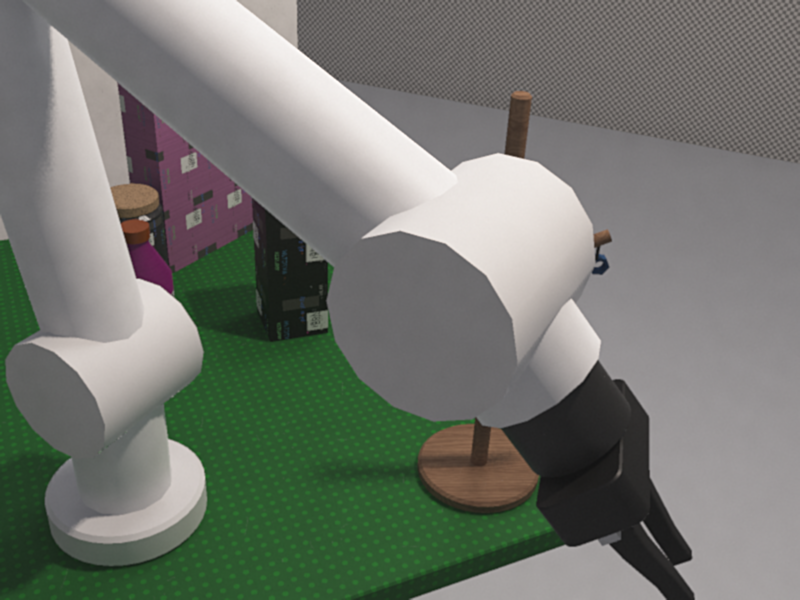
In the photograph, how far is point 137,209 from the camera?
1063 millimetres

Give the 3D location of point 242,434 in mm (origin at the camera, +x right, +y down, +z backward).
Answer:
(-163, 140, -930)

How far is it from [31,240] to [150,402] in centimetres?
16.1

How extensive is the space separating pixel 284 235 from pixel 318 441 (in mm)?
238

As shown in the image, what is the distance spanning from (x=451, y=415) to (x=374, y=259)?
3.55 inches

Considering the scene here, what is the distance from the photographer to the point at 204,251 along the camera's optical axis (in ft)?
4.086

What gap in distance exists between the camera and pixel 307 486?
0.869m

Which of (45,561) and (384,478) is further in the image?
(384,478)

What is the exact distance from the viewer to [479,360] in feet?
1.421

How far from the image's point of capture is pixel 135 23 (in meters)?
0.496

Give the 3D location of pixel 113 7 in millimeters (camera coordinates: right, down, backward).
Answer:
(-160, -163, -500)

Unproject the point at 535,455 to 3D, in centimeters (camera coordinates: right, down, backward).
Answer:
(7.5, 8.6, -49.4)

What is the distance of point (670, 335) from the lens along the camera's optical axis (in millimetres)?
2807

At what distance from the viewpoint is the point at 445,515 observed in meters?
0.844

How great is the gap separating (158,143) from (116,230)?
17.52 inches

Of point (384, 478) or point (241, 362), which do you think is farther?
point (241, 362)

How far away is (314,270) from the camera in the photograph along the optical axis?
104.6 centimetres

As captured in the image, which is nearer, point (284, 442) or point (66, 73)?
point (66, 73)

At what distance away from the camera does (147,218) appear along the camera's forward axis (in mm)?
1075

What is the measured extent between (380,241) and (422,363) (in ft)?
0.220

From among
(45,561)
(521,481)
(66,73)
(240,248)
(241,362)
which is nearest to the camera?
(66,73)

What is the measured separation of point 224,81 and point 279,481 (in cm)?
49.0

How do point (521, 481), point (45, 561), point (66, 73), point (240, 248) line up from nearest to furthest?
point (66, 73) < point (45, 561) < point (521, 481) < point (240, 248)
